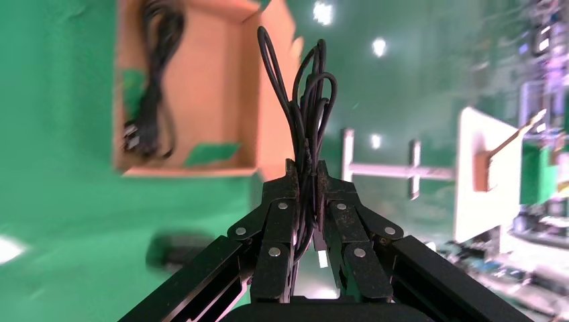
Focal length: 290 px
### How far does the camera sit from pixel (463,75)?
Somewhere near 2345mm.

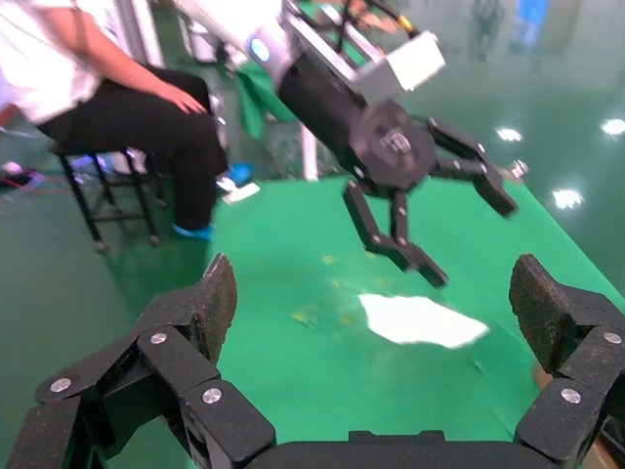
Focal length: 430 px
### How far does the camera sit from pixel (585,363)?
Somewhere near 84mm.

